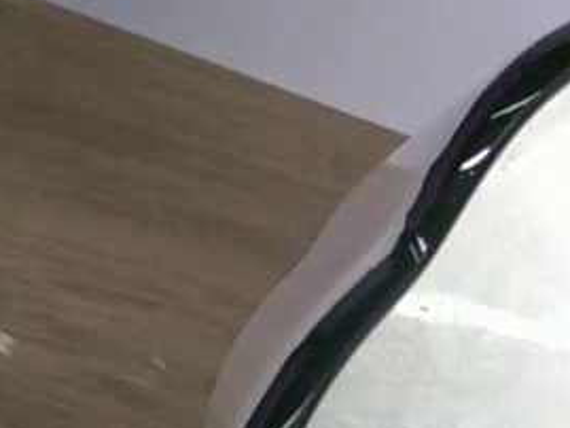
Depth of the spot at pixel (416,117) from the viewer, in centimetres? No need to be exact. 44
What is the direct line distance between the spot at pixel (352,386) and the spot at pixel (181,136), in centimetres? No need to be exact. 29
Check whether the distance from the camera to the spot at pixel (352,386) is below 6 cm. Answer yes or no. no
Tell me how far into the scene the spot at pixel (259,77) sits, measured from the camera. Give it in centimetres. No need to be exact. 42
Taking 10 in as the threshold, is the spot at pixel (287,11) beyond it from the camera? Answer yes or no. yes
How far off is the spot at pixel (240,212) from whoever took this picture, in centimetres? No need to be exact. 38
